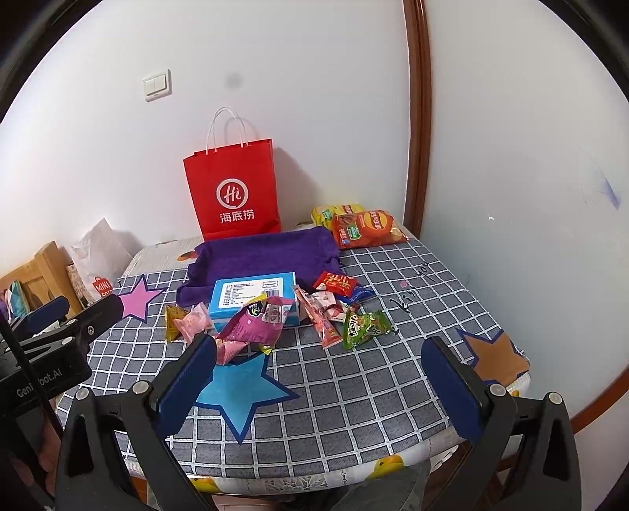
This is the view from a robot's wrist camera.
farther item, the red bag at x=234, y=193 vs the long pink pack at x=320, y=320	The red bag.
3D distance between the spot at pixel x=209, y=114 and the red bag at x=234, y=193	26 cm.
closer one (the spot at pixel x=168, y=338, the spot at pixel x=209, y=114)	The spot at pixel x=168, y=338.
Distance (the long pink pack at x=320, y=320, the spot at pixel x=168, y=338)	28 cm.
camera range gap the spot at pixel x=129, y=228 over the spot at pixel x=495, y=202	18 cm.
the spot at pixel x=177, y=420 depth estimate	6 cm.
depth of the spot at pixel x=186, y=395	7 cm.
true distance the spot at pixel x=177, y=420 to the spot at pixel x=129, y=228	86 cm.
